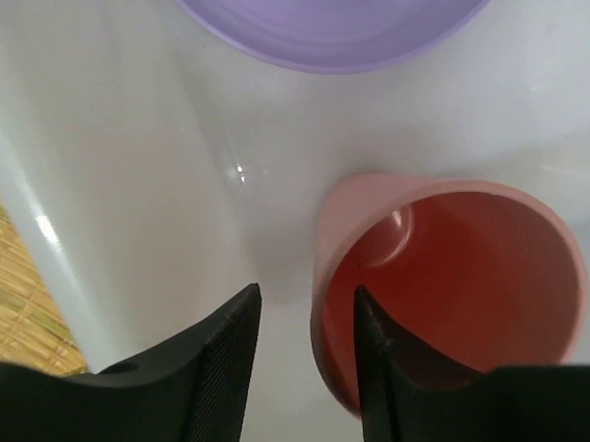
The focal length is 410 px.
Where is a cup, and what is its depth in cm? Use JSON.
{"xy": [470, 262], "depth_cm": 18.4}
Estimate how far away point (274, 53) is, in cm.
19.9
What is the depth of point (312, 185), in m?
0.235
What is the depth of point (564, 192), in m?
0.253
